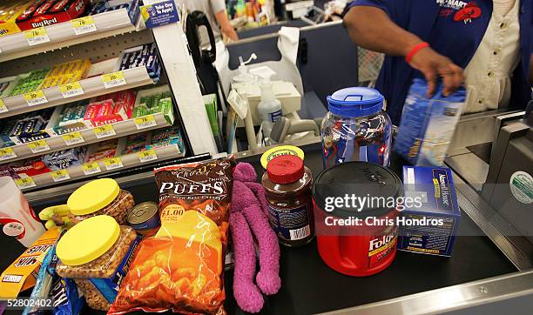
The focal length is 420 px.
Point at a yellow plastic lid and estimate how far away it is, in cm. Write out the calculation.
Pixel: (88, 240)
Endpoints: (57, 257), (117, 223)
Apparent span = sqrt((117 - 57)^2 + (257 - 223)^2) = 69 px
Real span ≈ 11.8 cm
Distance from the camera = focal length * real span / apparent span = 420 * 11.8 / 69 = 71.8 cm
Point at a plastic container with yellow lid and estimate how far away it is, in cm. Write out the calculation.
Pixel: (97, 258)
Endpoints: (91, 307), (103, 215)
Apparent span = sqrt((103 - 91)^2 + (307 - 215)^2) = 93 px
Real span ≈ 16.2 cm
Distance from the camera = focal length * real span / apparent span = 420 * 16.2 / 93 = 73.2 cm
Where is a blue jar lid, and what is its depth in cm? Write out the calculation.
Pixel: (355, 102)
Endpoints: (327, 103), (382, 101)
Apparent span = sqrt((382 - 327)^2 + (103 - 101)^2) = 55 px
Real span ≈ 10.6 cm
Distance from the camera = focal length * real span / apparent span = 420 * 10.6 / 55 = 80.9 cm
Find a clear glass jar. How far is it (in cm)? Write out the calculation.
Pixel: (356, 128)
Endpoints: (355, 160), (357, 88)
Apparent span = sqrt((357 - 355)^2 + (160 - 88)^2) = 72 px
Real span ≈ 15.0 cm
Distance from the camera = focal length * real span / apparent span = 420 * 15.0 / 72 = 87.5 cm
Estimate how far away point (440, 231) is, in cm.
74.2
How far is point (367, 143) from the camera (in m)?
0.863
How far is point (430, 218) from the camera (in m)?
0.722
